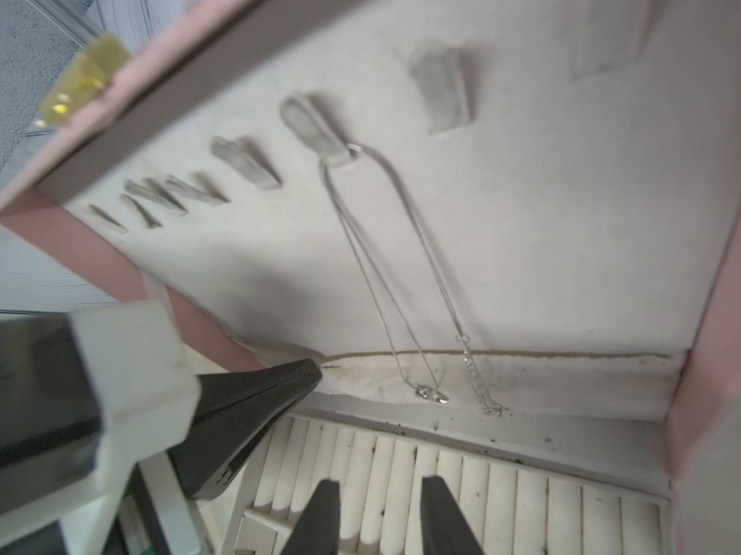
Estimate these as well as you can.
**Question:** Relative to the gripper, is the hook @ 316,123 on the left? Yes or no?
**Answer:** yes

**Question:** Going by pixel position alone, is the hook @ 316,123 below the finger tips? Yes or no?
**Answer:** no

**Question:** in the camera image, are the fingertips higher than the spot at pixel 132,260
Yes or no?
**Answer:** no

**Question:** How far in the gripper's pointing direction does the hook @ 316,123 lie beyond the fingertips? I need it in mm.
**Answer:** 16 mm

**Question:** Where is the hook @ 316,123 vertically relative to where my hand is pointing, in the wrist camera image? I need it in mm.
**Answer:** 87 mm up

